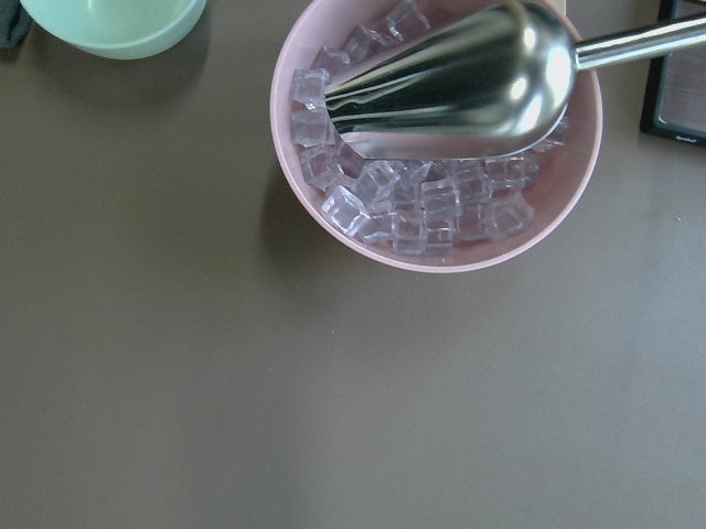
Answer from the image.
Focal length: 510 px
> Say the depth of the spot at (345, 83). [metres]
0.32 meters.
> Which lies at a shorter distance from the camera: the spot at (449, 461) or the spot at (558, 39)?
The spot at (558, 39).
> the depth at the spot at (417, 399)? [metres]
0.38 meters.
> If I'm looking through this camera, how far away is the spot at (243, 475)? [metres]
0.37 meters.
